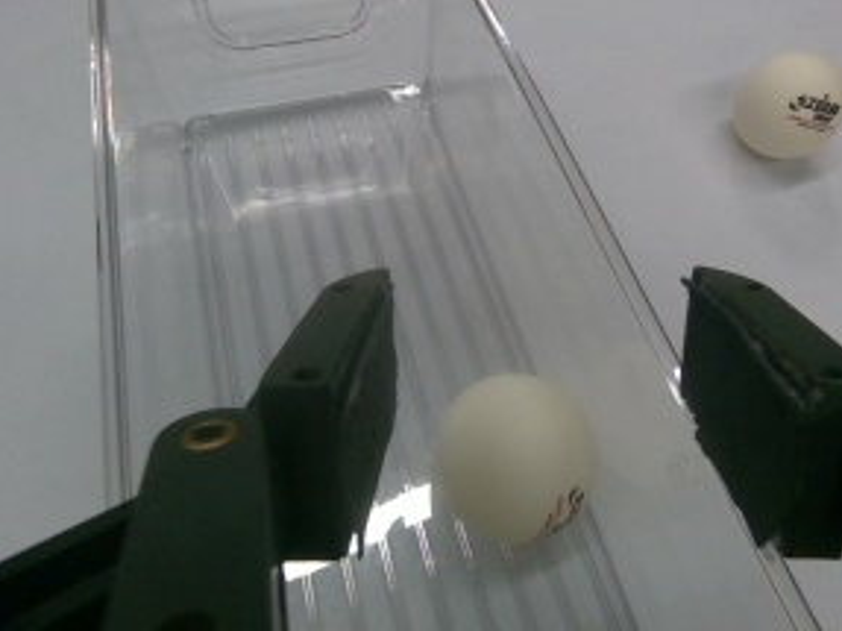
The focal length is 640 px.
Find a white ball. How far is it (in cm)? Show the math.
Location: (790, 104)
Opposite edges: (790, 54), (790, 157)
Size in pixels = 157 - 54 = 103 px
Physical size: about 3.7 cm
Distance from the camera = focal length * physical size / size in pixels = 640 * 3.7 / 103 = 23.0 cm
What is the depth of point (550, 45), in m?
0.278
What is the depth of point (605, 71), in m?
0.273
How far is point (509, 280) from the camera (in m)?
0.214
